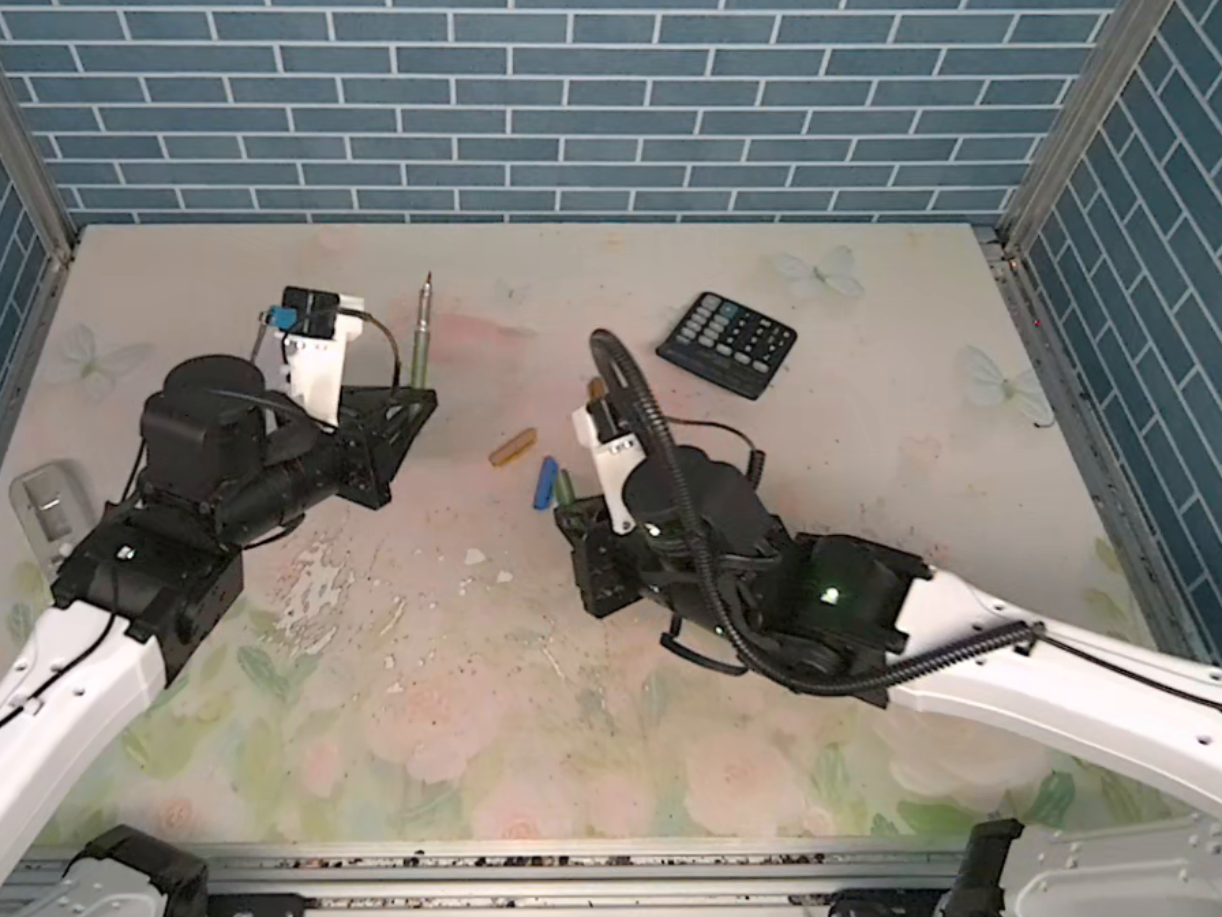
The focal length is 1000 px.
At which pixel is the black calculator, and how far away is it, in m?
(737, 347), 1.099 m
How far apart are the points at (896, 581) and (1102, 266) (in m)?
0.757
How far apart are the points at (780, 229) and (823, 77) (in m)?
0.215
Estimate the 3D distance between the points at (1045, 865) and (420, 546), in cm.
55.7
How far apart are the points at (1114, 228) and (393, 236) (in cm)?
81.3
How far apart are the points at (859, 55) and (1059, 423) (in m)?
0.448
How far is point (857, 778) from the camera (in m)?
0.837
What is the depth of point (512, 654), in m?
0.905
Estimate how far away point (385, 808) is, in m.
0.820
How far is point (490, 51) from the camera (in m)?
1.067
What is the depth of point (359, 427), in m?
0.643
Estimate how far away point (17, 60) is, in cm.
107.8
